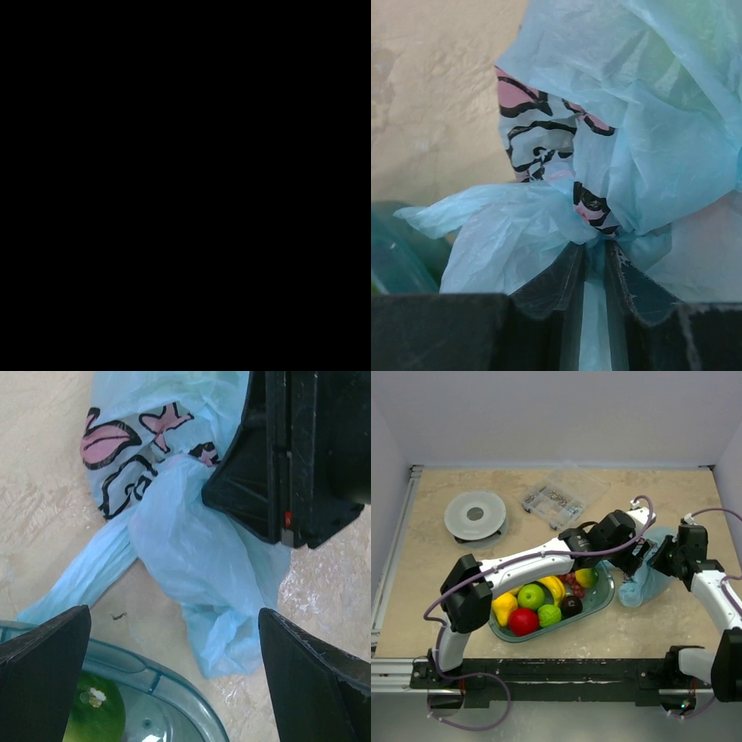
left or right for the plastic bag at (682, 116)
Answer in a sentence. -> It's right for the plastic bag at (682, 116).
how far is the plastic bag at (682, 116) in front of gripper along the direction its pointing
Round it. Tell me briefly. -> 0.02 m in the pointing direction.
